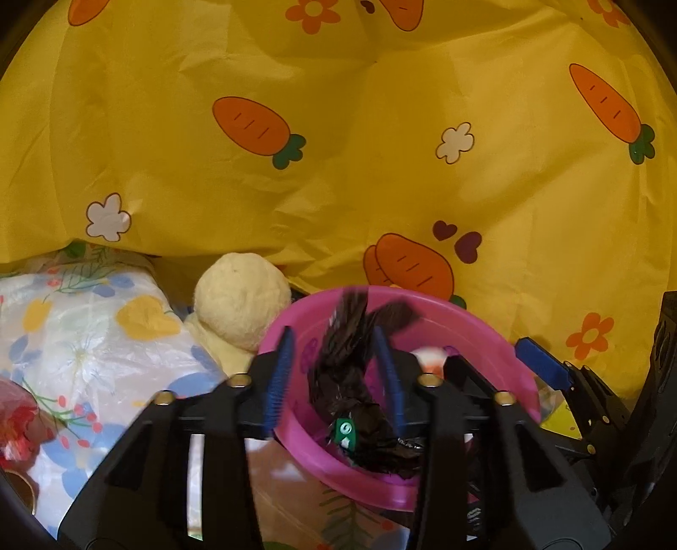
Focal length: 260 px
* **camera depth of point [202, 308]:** 30.1 centimeters
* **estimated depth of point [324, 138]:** 39.5 centimeters
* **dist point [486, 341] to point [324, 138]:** 38.1 centimeters
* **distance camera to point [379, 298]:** 28.1 centimeters
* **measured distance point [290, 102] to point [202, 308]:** 32.6 centimeters
